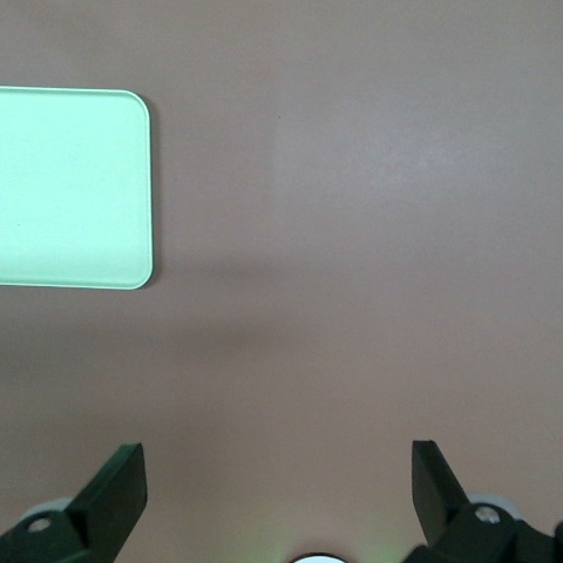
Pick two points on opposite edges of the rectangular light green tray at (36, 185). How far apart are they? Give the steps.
True size ≈ 26.8 cm
Edge pixels: (38, 285), (45, 88)
Apparent size = √((45 - 38)² + (285 - 88)²) = 197 px
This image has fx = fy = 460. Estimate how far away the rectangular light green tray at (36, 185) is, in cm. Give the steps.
Distance from the camera = focal length × true size / apparent size = 460 × 26.8 / 197 = 62.6 cm
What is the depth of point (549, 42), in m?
0.575
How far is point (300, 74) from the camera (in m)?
0.589
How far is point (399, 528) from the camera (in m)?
0.705
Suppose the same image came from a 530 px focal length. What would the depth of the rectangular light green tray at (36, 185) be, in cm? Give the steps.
Distance from the camera = focal length × true size / apparent size = 530 × 26.8 / 197 = 72.1 cm
